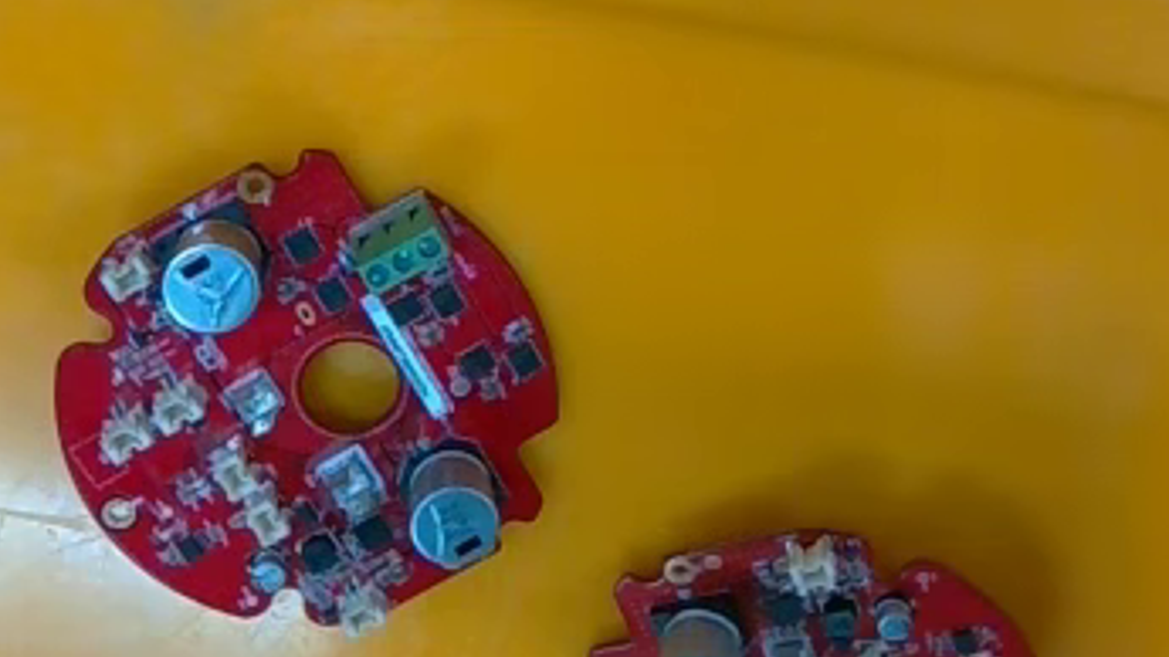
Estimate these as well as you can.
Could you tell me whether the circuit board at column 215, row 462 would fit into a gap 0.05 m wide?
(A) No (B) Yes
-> A
